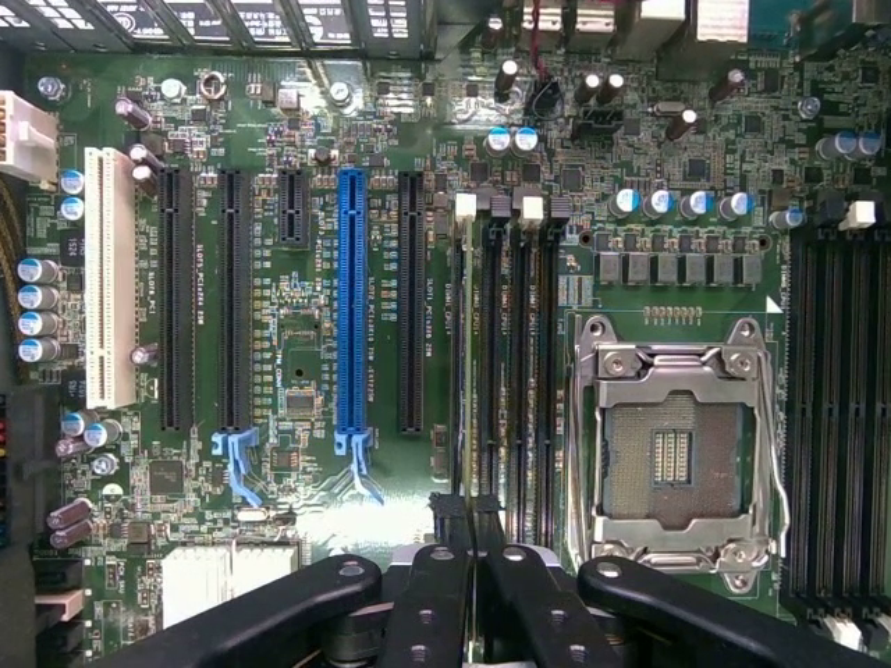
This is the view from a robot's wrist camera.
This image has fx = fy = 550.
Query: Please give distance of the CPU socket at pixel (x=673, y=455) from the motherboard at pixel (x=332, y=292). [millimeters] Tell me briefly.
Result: Straight-line distance, the CPU socket at pixel (x=673, y=455) to the motherboard at pixel (x=332, y=292): 138 mm.
